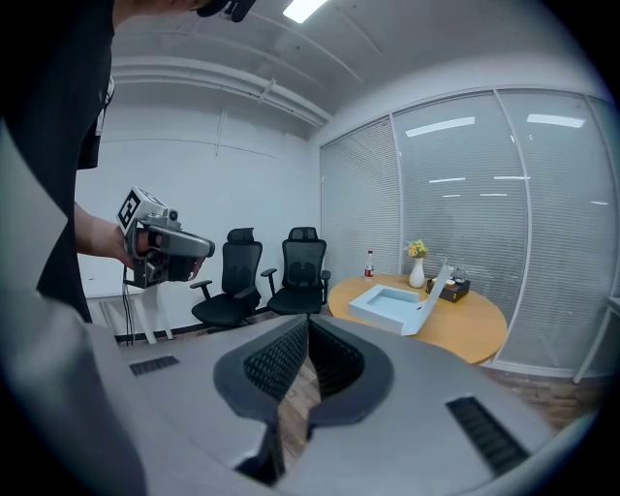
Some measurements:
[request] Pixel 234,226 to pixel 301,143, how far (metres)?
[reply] 1.68 meters.
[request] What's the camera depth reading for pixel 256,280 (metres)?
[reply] 1.73 meters.
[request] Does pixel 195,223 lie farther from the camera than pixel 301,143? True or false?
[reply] False.
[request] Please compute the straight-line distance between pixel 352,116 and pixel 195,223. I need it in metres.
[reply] 2.28 meters.
